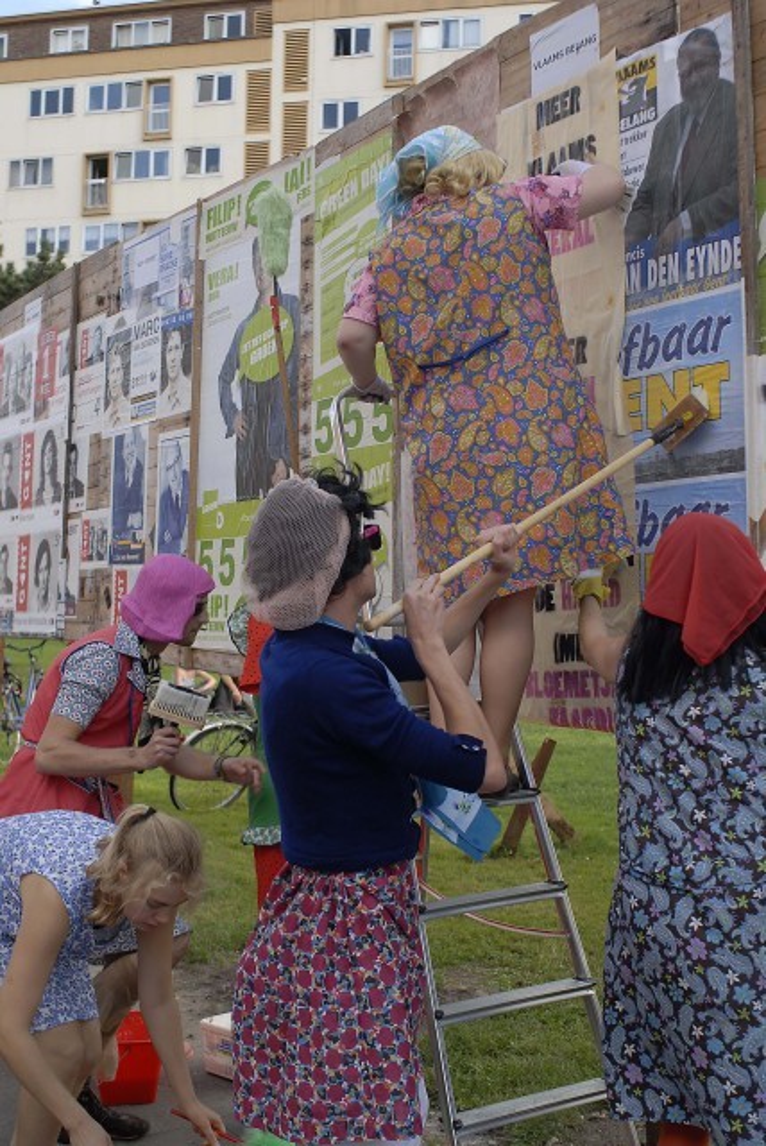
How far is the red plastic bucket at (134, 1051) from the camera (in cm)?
406.6
